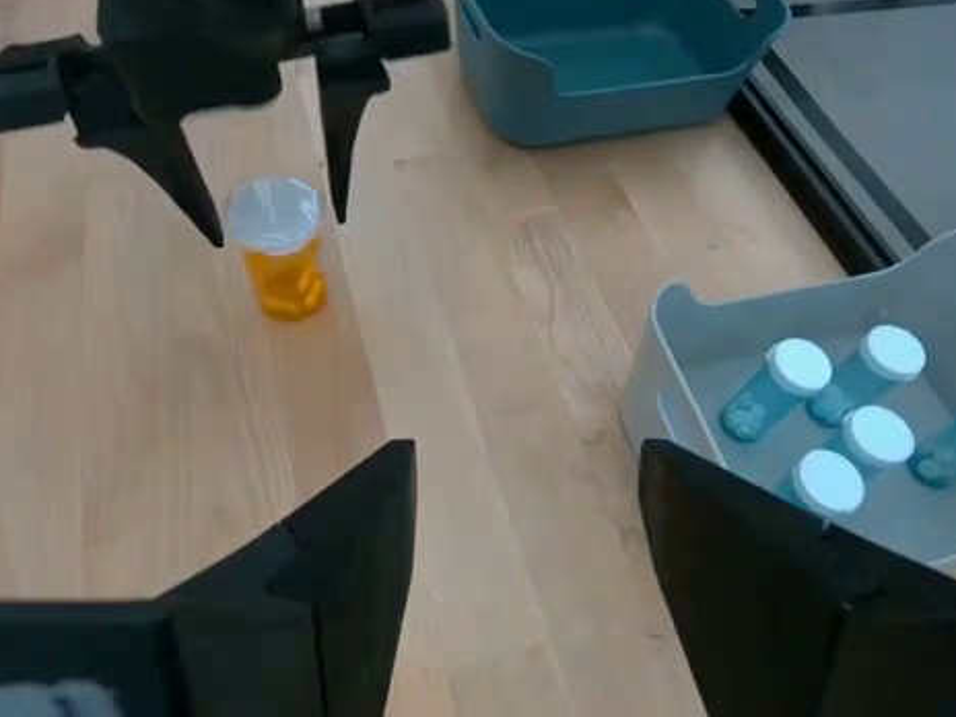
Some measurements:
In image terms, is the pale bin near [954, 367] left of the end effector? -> no
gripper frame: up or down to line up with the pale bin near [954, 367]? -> down
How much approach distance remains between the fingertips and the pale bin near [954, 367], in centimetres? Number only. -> 23.0
